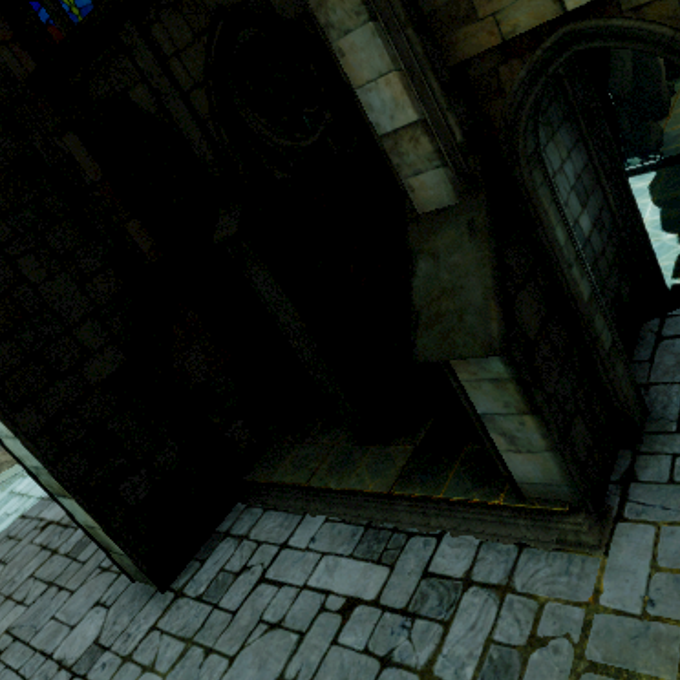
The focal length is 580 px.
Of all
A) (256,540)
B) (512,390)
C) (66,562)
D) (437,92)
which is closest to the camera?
(437,92)

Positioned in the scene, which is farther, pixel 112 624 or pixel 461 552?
pixel 112 624

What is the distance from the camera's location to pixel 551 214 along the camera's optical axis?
5.38m

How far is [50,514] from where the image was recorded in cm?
1370

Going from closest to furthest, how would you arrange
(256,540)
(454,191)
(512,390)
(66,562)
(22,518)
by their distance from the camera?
(454,191)
(512,390)
(256,540)
(66,562)
(22,518)

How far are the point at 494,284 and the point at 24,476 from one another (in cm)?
1545

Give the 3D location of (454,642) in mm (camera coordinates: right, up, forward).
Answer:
(1157, -2833, 5878)

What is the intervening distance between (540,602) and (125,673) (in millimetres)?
5411

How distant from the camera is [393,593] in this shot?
6758 millimetres

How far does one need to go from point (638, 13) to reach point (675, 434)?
448cm

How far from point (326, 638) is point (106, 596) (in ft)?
15.0

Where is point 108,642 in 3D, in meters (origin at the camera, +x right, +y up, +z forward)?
(-2.99, -3.98, 8.95)

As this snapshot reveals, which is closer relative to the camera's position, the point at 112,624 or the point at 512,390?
the point at 512,390

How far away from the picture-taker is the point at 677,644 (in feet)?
15.4

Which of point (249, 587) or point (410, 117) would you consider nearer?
point (410, 117)

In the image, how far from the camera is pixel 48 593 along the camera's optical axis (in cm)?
1098

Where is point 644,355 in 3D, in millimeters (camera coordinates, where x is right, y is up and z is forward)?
(4115, -183, 7434)

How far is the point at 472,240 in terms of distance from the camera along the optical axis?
4946mm

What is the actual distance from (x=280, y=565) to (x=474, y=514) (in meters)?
2.83

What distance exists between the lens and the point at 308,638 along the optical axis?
6.97 meters

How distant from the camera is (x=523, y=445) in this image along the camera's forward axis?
5.84 m

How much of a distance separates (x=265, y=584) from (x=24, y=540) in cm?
749

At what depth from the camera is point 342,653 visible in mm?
6542
